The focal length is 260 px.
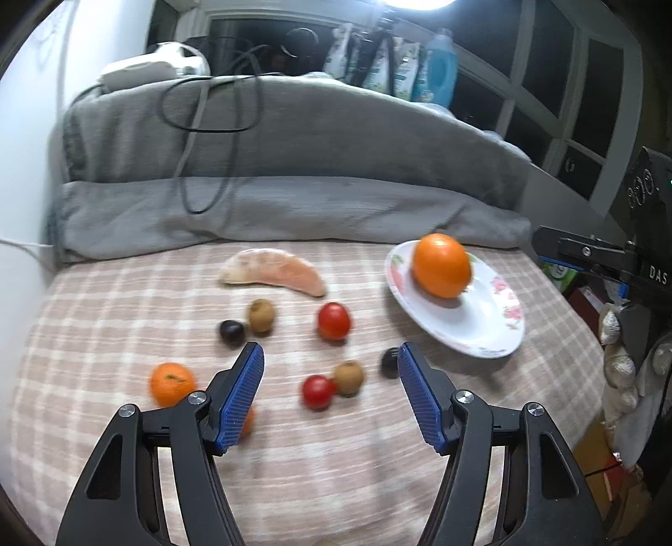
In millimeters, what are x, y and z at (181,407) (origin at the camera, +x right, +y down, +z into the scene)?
(-49, 42, 67)

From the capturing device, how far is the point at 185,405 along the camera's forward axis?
0.068 meters

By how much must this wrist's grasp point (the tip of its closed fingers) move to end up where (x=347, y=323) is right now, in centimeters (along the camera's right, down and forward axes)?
(1.4, 0.2, 8.3)

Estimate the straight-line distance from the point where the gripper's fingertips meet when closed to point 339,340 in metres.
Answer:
0.098

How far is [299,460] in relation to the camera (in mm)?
140

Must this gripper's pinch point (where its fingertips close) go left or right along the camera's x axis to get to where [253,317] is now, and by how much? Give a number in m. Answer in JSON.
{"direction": "left", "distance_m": 0.062}

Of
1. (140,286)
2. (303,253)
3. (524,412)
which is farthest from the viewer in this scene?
(303,253)

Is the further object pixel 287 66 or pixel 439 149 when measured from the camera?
pixel 287 66

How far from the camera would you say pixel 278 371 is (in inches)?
7.56

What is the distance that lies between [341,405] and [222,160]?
0.997 feet

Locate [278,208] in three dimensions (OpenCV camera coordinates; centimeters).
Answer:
(-6.2, -8.3, 29.4)

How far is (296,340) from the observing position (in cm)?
21.8

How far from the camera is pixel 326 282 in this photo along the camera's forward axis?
0.279 meters

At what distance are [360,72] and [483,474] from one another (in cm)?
80.8

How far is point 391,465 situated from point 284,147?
0.348 meters

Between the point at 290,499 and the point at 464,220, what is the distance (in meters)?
0.441

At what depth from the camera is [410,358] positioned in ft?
0.312

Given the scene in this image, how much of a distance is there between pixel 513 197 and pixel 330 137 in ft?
1.365

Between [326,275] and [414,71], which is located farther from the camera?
[414,71]

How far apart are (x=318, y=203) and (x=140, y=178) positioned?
249 mm

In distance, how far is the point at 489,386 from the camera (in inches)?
8.00

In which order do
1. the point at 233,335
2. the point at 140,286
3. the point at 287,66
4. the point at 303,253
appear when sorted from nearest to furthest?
the point at 233,335 < the point at 140,286 < the point at 303,253 < the point at 287,66

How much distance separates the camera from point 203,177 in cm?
27.7

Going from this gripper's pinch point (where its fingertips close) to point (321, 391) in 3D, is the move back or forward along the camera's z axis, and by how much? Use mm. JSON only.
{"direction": "forward", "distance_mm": 36}

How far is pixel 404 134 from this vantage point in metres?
0.315

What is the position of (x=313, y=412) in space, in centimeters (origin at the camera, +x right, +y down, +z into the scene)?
(-1.3, 9.7, 17.1)

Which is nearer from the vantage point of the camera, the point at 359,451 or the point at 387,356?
the point at 359,451
